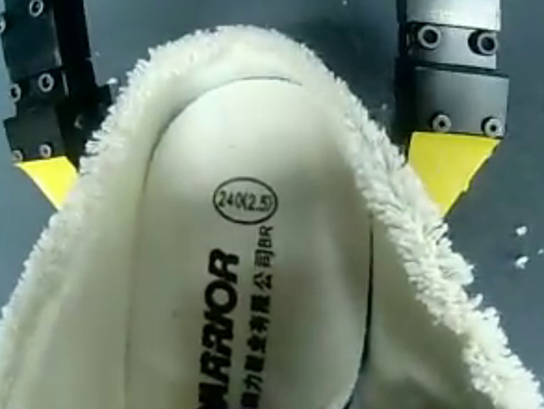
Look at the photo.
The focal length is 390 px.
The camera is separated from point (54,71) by 0.077 m.
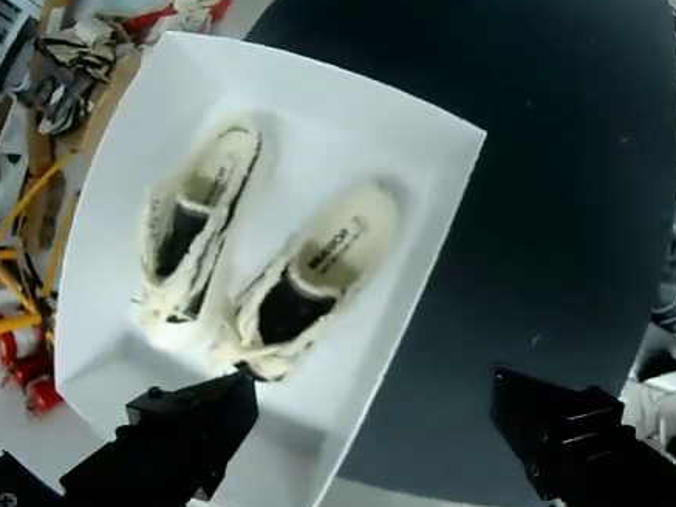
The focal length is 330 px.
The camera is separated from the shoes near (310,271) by 0.324 m.
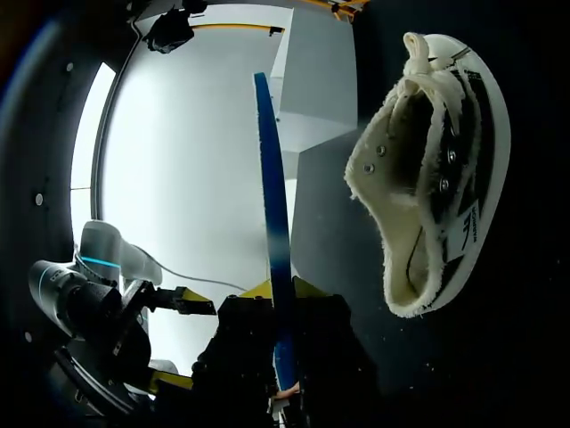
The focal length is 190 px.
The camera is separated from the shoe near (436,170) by 0.065 m.
